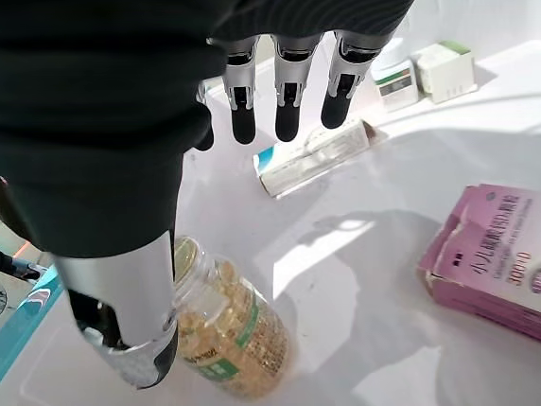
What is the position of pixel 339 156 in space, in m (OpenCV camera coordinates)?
(0.073, -0.049, 0.309)

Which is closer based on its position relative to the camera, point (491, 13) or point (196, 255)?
point (196, 255)

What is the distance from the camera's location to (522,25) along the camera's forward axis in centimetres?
31.0

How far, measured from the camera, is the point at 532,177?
20.0cm

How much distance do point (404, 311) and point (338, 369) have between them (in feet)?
0.17

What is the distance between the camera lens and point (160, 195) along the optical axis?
60mm

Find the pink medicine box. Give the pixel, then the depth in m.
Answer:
(507, 254), 0.143 m

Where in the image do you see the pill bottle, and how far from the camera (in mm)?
[226, 334], 143 mm

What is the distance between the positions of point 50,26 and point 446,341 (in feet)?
0.62

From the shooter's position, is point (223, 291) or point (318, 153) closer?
point (223, 291)

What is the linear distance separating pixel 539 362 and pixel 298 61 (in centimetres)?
16.9

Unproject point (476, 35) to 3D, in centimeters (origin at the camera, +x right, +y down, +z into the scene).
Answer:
(22.7, -18.4, 32.3)

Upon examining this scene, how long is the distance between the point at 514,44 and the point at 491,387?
36.1 centimetres

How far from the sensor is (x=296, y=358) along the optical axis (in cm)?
17.6

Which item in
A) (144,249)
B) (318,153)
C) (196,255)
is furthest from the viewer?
(318,153)

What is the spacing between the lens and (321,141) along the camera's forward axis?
305 mm

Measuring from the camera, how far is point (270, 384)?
0.17 m

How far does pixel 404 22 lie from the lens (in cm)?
32.9

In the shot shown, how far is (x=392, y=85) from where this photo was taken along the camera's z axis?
13.21 inches
